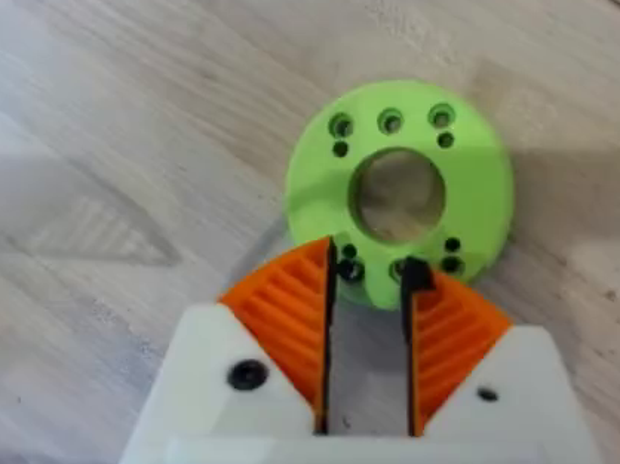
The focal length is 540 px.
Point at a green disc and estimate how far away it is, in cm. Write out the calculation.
Location: (310, 187)
Opposite edges: (321, 110), (476, 275)
Size in pixels = sqrt((476 - 321)^2 + (275 - 110)^2) = 226 px
Real size ≈ 8.5 cm
Distance from the camera = focal length * real size / size in pixels = 540 * 8.5 / 226 = 20.3 cm
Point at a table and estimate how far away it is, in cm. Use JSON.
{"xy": [55, 100], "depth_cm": 24.1}
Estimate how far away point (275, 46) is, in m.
0.227
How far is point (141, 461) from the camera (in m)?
0.114
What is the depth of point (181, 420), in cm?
12.4
